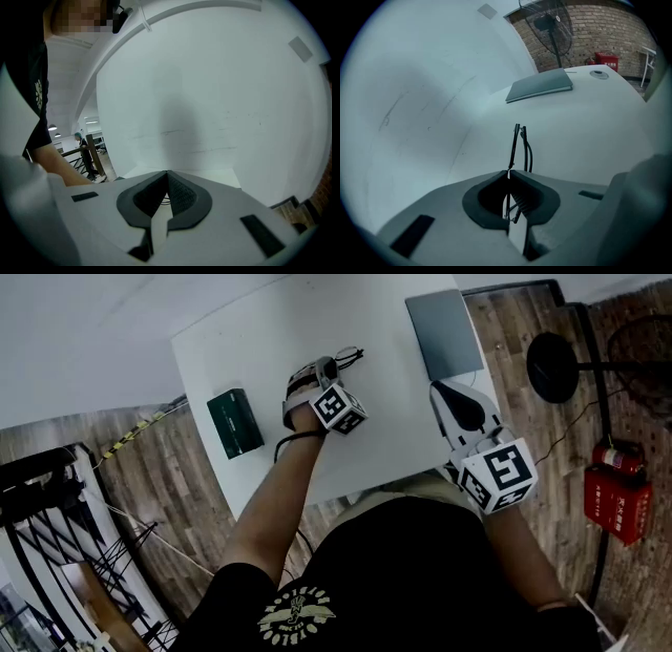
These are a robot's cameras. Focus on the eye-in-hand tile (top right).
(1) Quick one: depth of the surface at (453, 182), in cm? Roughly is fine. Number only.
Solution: 21
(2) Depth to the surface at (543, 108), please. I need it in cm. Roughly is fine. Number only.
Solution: 19
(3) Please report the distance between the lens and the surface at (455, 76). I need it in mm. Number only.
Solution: 269
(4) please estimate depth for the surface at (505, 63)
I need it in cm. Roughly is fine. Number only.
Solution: 64
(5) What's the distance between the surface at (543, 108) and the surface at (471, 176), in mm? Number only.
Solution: 267
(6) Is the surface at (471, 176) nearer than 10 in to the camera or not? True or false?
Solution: True.
